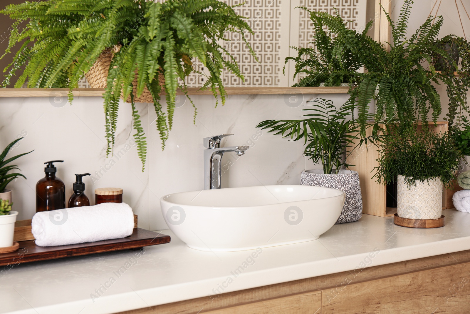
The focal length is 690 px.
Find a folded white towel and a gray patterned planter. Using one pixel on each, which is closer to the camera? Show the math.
Folded white towel: at (82, 224), depth ≈ 187.3 cm
Gray patterned planter: at (342, 184), depth ≈ 230.1 cm
Compare the depths: 187.3 < 230.1
Closer to the camera: folded white towel
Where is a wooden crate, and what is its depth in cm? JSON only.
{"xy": [367, 172], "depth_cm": 243.9}
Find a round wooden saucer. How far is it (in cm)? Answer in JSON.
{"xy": [418, 222], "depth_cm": 223.1}
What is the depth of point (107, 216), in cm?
191.7
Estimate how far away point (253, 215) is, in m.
1.920
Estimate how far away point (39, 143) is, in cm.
205.5
